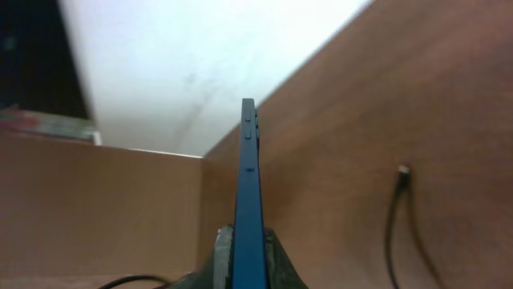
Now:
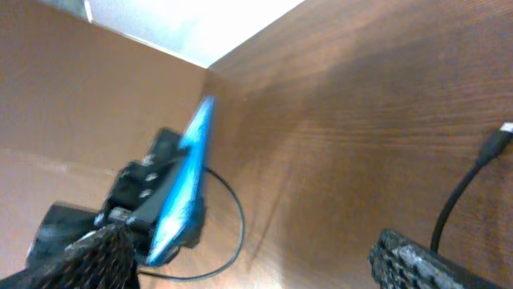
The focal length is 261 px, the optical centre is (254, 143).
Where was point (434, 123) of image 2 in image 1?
[368, 174]
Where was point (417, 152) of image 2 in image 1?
[365, 195]
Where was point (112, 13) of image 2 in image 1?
[119, 134]
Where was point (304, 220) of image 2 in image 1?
[310, 267]
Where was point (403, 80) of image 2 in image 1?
[344, 149]
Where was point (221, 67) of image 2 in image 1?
[215, 155]
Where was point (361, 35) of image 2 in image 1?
[312, 121]
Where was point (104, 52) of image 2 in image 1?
[113, 166]
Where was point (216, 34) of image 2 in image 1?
[206, 132]
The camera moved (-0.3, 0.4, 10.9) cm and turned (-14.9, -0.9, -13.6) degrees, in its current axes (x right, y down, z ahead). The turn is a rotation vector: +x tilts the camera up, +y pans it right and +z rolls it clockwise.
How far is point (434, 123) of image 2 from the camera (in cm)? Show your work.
Same point in image 1: (368, 174)
Lens distortion: small
With the camera's turn undone = (368, 174) rotated by (14.9, 0.9, 13.6) degrees = (369, 133)
Shift in x = 369 - 434 = -65 px
Pixels from centre = 369 - 254 = 115 px
Depth = (focal length × move right - pixels from centre × move ahead) / shift = (261 × (-0.3) - 115 × 10.9) / (-65) = (-78.3 - 1253.5) / (-65) = -1331.8 / (-65) = 20.5 cm
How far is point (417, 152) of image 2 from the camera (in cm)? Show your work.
Same point in image 1: (365, 195)
Lens distortion: small
With the camera's turn undone = (365, 195) rotated by (14.9, 0.9, 13.6) degrees = (359, 152)
Shift in x = 359 - 417 = -58 px
Pixels from centre = 359 - 254 = 105 px
Depth = (focal length × move right - pixels from centre × move ahead) / shift = (261 × (-0.3) - 105 × 10.9) / (-58) = (-78.3 - 1144.5) / (-58) = -1222.8 / (-58) = 21.1 cm
